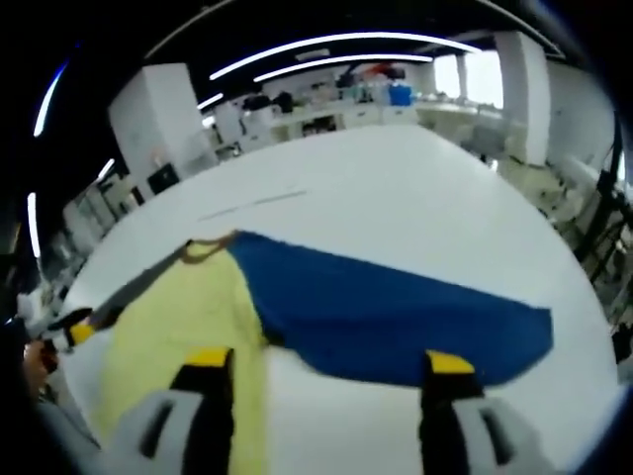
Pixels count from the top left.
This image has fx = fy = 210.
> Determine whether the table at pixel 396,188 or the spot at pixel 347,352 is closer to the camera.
spot at pixel 347,352
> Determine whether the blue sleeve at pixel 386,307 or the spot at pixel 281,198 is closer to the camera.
blue sleeve at pixel 386,307
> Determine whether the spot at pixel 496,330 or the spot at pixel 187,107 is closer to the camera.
spot at pixel 496,330
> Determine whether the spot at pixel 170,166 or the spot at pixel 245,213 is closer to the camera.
spot at pixel 245,213
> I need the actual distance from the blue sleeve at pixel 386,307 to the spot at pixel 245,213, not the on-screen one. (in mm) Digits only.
336
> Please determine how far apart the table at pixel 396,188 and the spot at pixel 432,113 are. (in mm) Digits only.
2716
